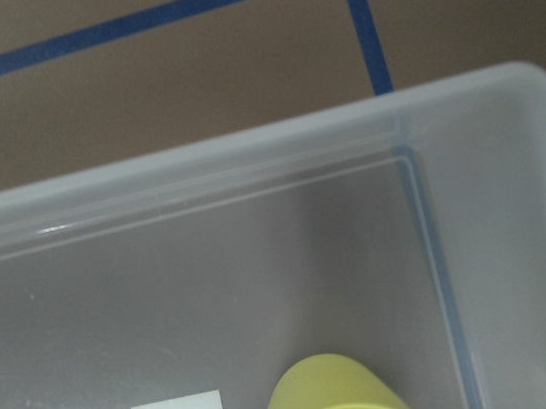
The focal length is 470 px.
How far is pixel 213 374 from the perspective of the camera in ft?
0.773

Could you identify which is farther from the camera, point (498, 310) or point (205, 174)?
point (205, 174)

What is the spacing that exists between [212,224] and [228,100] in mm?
63

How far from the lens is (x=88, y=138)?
0.234 meters

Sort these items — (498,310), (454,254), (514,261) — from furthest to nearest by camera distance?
(454,254)
(498,310)
(514,261)

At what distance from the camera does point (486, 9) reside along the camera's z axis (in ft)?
0.774

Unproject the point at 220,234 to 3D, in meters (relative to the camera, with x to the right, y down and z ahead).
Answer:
(-0.026, 0.015, 0.234)

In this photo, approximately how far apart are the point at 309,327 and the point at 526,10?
0.195 metres

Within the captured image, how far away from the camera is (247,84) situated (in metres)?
0.235

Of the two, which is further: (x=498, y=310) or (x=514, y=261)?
(x=498, y=310)

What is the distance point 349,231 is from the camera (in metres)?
0.235

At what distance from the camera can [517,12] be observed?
0.236 m

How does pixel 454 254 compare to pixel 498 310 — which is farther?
pixel 454 254

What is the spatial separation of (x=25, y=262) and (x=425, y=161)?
0.204 metres

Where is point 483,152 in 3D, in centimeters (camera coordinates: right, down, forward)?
(7.9, -2.0, 17.5)

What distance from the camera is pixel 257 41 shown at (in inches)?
9.23

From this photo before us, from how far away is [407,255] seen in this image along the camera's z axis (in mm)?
235

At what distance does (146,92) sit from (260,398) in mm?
163

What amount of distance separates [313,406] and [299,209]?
0.097m

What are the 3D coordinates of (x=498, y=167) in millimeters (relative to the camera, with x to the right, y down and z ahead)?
(81, -13, 168)

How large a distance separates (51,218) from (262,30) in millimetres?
140

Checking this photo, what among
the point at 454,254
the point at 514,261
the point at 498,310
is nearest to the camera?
the point at 514,261

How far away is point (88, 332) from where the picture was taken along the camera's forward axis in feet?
0.770
